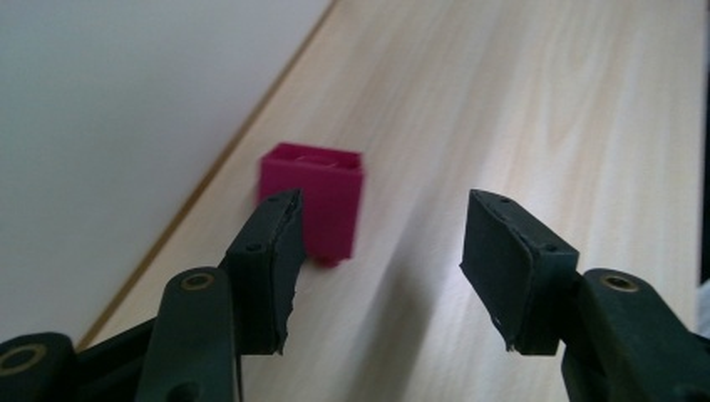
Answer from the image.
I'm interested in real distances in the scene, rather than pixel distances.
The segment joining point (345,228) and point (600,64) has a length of 167 mm.
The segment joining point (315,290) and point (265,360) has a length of 26 mm.
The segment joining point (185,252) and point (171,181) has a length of 26 mm.
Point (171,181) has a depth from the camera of 128 mm.
